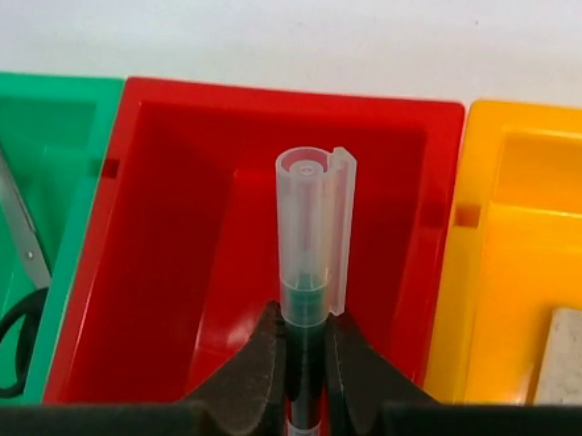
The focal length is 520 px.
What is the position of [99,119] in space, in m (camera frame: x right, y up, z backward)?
(-0.069, 0.036, -0.193)

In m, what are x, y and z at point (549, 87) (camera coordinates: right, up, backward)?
(0.110, 0.056, -0.216)

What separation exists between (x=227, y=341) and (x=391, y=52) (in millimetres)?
155

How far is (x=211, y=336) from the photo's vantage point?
240mm

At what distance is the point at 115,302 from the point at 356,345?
0.112 metres

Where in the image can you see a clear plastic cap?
[309, 231]

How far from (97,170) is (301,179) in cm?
11.7

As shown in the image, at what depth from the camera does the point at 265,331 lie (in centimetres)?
11.6

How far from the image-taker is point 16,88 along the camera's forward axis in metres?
0.211

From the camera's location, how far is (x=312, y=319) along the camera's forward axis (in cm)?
11.5

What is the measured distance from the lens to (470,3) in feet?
0.778

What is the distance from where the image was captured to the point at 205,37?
0.283 meters

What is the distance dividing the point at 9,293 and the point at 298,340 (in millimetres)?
229

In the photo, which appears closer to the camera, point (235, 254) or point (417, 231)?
point (417, 231)

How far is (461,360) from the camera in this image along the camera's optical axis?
13.6 cm

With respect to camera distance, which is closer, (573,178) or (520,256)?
(573,178)

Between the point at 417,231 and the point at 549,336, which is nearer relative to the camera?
the point at 417,231

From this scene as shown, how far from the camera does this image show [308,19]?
0.264 m
